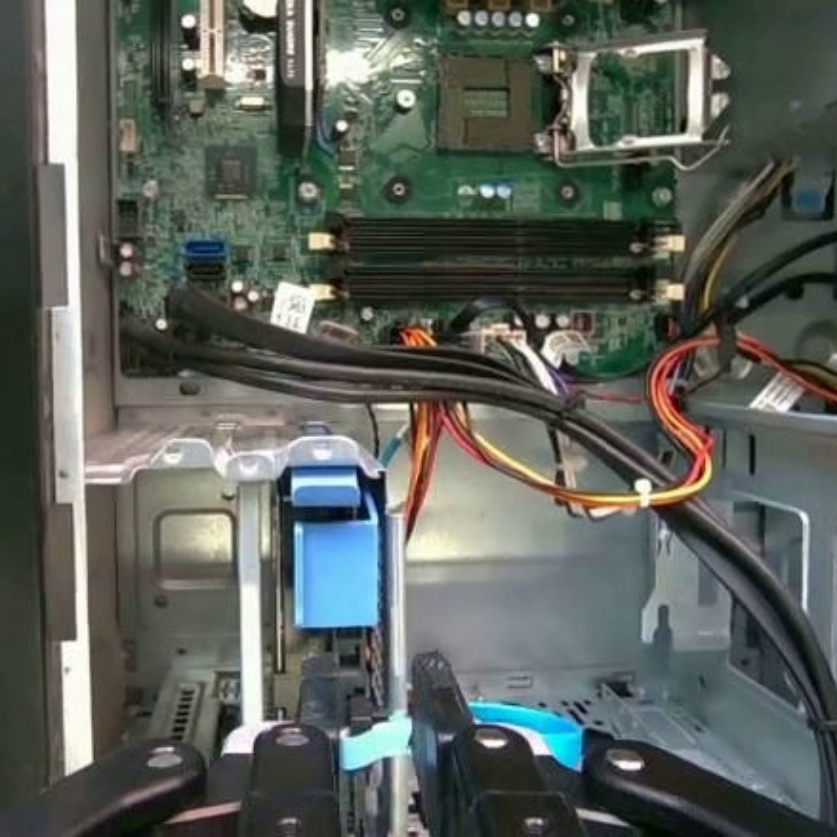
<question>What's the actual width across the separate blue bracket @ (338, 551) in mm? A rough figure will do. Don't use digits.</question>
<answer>twenty-two millimetres</answer>
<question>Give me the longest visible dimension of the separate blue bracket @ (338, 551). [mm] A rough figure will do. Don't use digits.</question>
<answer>forty millimetres</answer>
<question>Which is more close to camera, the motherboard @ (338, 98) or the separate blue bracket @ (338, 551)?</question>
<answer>the separate blue bracket</answer>
